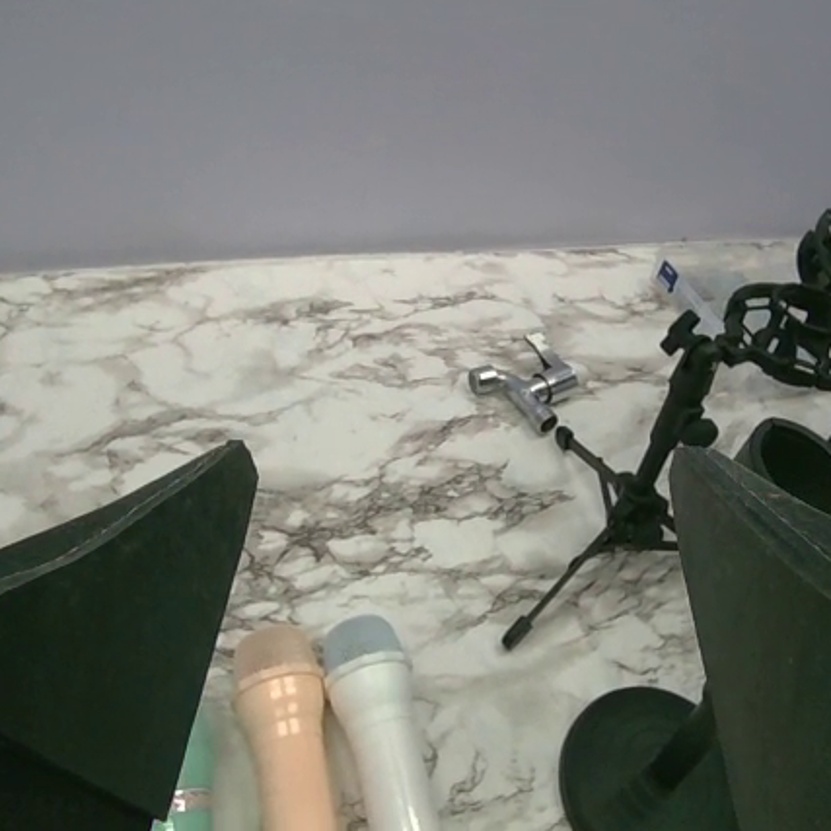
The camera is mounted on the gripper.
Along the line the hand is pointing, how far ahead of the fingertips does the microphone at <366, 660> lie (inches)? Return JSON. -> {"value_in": 2.4}
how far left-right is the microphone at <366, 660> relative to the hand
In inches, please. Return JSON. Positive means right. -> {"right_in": -2.5}
